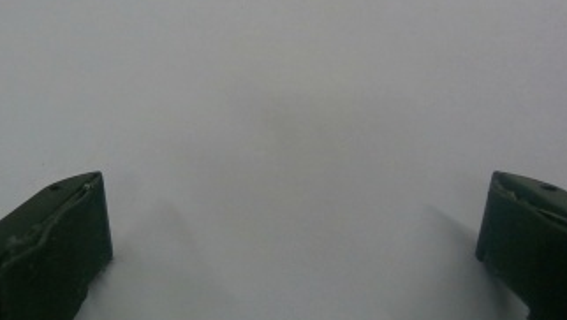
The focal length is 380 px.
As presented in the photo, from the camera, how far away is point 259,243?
103 mm

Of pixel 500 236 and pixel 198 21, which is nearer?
pixel 500 236

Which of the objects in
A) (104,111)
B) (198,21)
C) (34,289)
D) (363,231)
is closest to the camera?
(34,289)

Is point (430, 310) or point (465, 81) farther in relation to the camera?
point (465, 81)

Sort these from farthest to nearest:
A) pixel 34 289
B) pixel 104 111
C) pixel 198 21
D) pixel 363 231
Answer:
1. pixel 198 21
2. pixel 104 111
3. pixel 363 231
4. pixel 34 289

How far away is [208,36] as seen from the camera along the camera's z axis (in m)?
0.151

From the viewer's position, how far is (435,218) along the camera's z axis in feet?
0.358

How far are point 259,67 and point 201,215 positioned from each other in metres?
0.063

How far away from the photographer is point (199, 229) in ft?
0.340

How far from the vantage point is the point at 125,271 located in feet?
0.315

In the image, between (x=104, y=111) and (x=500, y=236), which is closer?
(x=500, y=236)

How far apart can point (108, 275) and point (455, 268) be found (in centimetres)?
8.9

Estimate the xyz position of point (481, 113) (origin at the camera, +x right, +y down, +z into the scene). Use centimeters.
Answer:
(6.6, -1.6, 13.2)

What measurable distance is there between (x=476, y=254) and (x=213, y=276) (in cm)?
6.8

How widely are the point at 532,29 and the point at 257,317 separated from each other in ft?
0.505

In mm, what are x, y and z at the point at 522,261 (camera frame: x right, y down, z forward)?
(46, 20, 77)

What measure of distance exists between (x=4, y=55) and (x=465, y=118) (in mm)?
170

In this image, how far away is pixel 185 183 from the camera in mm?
112

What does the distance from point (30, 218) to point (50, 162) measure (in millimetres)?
57

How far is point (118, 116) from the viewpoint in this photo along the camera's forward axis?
0.125m

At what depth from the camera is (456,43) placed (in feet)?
0.500

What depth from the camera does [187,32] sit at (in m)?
0.152

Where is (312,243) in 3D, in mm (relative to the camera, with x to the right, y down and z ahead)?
(8, 22, 103)
